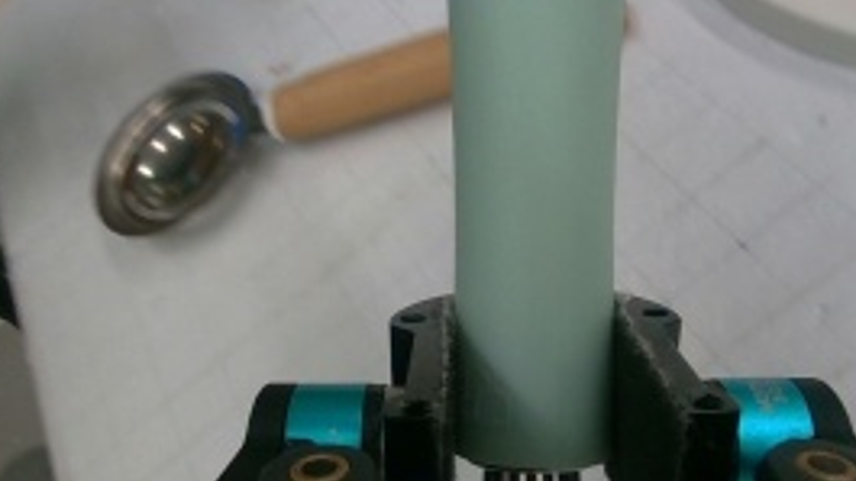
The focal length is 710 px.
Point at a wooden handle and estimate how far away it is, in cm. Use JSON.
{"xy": [376, 85], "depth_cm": 22.5}
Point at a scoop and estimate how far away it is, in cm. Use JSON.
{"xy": [176, 150], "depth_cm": 26.7}
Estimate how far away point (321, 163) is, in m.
0.247
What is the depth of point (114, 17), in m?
0.342
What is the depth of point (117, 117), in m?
0.309
